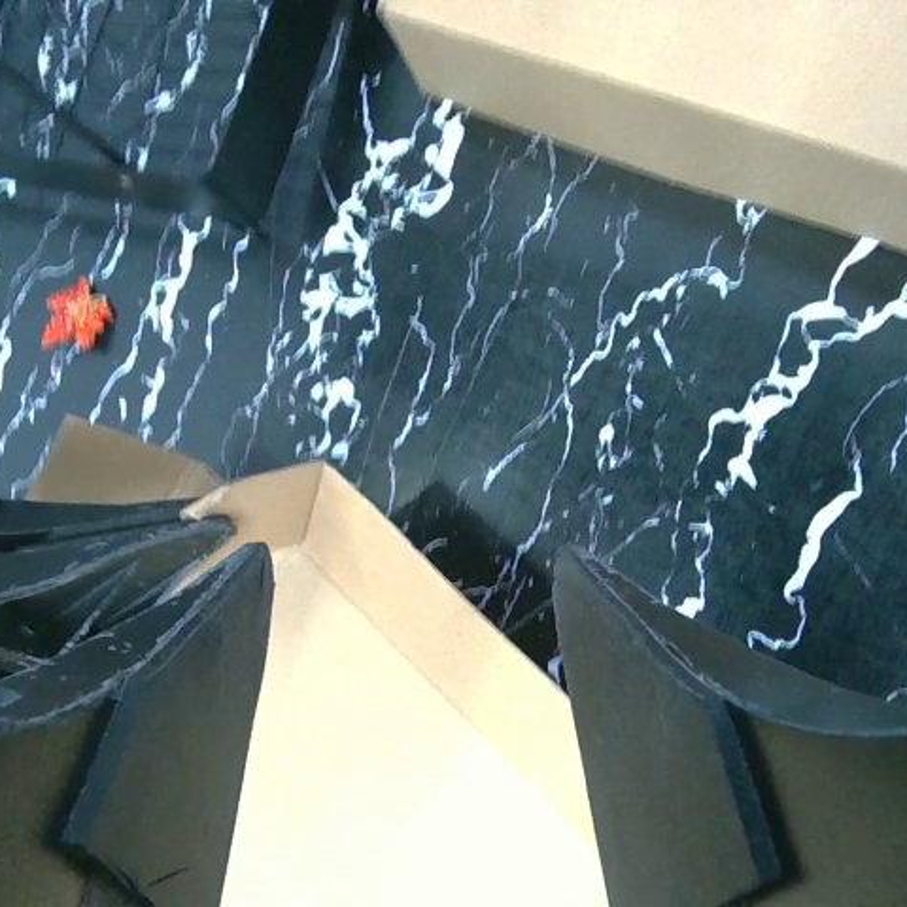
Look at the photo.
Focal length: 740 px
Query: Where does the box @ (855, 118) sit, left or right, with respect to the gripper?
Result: right
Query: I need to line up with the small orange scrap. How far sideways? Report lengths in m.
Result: left: 0.199 m
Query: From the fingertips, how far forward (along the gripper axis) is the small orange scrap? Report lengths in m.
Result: roughly 0.272 m
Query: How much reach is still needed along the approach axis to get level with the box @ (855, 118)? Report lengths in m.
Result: roughly 0.165 m
